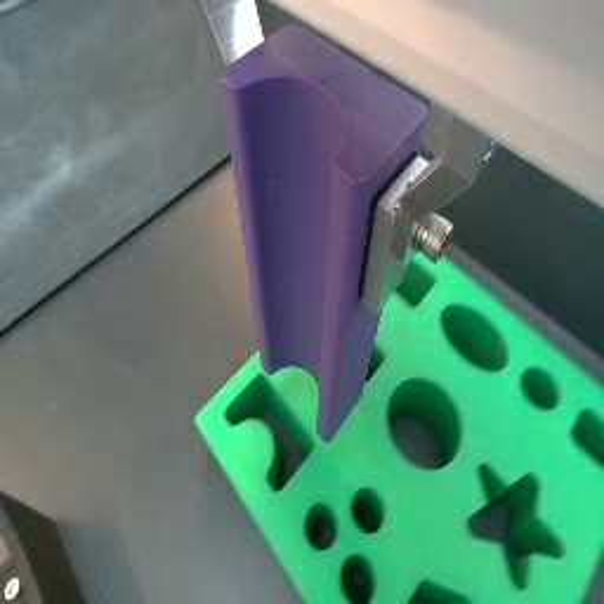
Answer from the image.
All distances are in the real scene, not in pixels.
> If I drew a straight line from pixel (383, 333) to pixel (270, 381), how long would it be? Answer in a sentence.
The real-world distance between pixel (383, 333) and pixel (270, 381) is approximately 9 centimetres.
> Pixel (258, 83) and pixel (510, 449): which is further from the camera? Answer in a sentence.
Ranking pixel (258, 83) and pixel (510, 449) by depth, the farther comes out as pixel (510, 449).
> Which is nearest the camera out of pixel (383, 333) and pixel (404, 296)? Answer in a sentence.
In this photo, of pixel (383, 333) and pixel (404, 296), the one closer to the camera is pixel (383, 333).
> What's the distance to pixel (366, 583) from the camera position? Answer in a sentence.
Seen from the camera, pixel (366, 583) lies at a depth of 24 centimetres.
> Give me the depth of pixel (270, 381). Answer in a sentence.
Seen from the camera, pixel (270, 381) lies at a depth of 28 centimetres.
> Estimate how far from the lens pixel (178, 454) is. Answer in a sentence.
The camera sees pixel (178, 454) at a depth of 30 centimetres.
